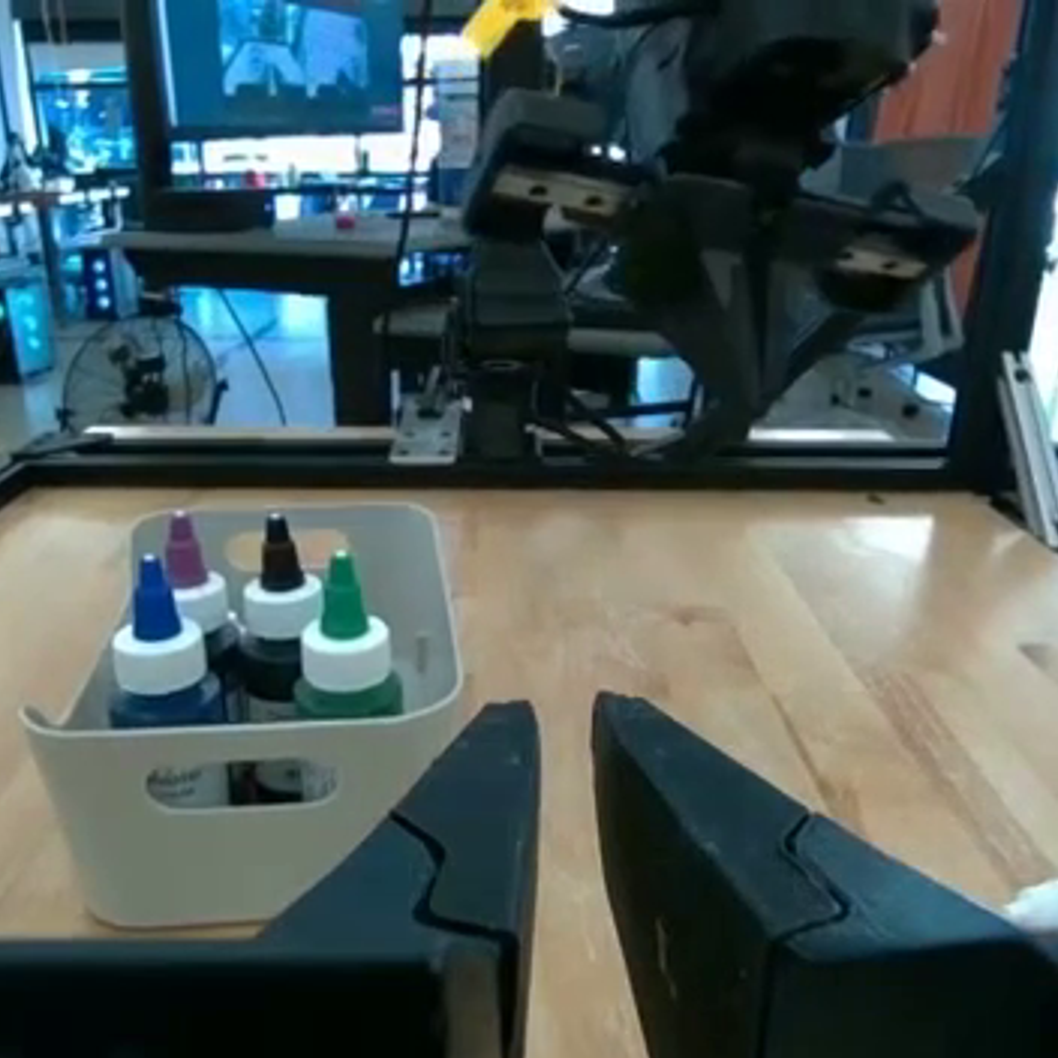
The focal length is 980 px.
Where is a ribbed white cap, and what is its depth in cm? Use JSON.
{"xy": [347, 662], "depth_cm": 28.8}
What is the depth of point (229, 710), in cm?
31.9
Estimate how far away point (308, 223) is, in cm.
122.9
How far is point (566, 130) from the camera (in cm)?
30.5
